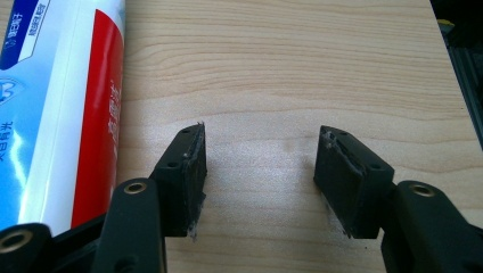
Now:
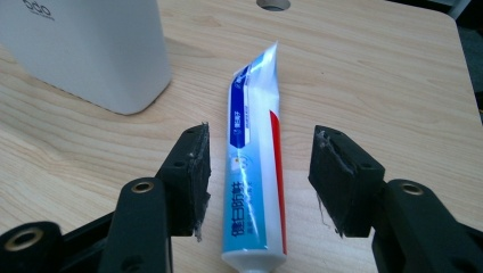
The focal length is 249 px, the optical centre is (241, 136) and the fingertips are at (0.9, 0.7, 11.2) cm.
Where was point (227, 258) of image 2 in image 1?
out of view
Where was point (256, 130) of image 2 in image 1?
[53, 38]
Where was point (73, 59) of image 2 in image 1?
out of view
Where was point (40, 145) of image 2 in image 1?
out of view
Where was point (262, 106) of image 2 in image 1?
[79, 4]
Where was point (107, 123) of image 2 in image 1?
out of view
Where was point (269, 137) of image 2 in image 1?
[83, 48]
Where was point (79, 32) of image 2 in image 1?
out of view
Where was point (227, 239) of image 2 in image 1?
out of view
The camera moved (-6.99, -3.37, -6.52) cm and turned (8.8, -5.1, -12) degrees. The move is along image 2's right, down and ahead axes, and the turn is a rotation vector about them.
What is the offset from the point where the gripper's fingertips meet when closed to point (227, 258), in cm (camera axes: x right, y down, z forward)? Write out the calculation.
Match in image 1: out of view, so can't triangulate
Estimated depth: about 13.3 cm
Right of the camera = (x - centre x) * depth / focal length = (227 - 241) * 13.3 / 249 = -0.7 cm
Down from the camera = (y - centre y) * depth / focal length = (258 - 136) * 13.3 / 249 = 6.5 cm
From the fingertips = (right, down, depth) - fingertips = (-0.7, 6.5, 13.3) - (0.9, 0.7, 11.2) = (-1.6, 5.8, 2.1) cm
Between the fingers? no
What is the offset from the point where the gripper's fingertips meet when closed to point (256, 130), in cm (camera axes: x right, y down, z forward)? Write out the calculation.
Match in image 1: (53, 38)
Lens distortion: small
Without the rotation = (53, 38) rotated by (-8.8, 5.1, 12) degrees = (112, 54)
Shift in x = 112 - 256 = -144 px
Pixels from centre = 112 - 241 = -129 px
Depth = (focal length * move right - pixels from centre * move ahead) / shift = (249 * (-6.99) - (-129) * (-6.52)) / (-144) = (-1740.51 - 841.08) / (-144) = -2581.59 / (-144) = 17.9 cm
Right of the camera = (x - centre x) * depth / focal length = (256 - 241) * 17.9 / 249 = 1.1 cm
Down from the camera = (y - centre y) * depth / focal length = (130 - 136) * 17.9 / 249 = -0.4 cm
From the fingertips = (right, down, depth) - fingertips = (1.1, -0.4, 17.9) - (0.9, 0.7, 11.2) = (0.2, -1.1, 6.7) cm
Between the fingers? no
